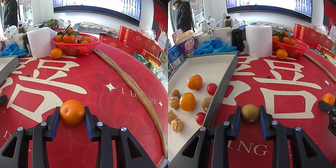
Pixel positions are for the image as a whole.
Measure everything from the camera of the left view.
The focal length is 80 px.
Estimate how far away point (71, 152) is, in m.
0.09
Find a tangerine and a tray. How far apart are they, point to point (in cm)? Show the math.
Tangerine: pixel (72, 114), depth ≈ 9.5 cm
Tray: pixel (6, 72), depth ≈ 17.5 cm
Gap in the image plane ≈ 21.6 cm
Depth gap = 17.5 - 9.5 = 8.0 cm
Total distance = √(gap in the image plane² + depth gap²) = √(21.6² + 8.0²) = 23.0 cm
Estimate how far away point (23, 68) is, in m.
0.21
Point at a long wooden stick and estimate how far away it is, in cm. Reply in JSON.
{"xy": [130, 80], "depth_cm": 16.5}
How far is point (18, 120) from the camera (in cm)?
11.2
